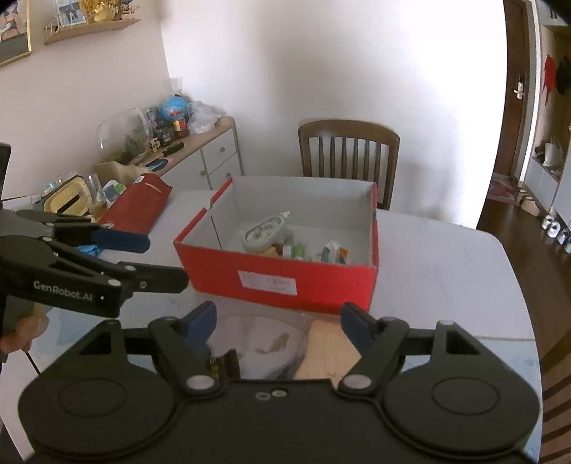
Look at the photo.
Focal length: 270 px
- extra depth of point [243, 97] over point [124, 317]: 28.7in
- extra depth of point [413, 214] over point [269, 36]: 13.3in
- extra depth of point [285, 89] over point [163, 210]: 15.0in
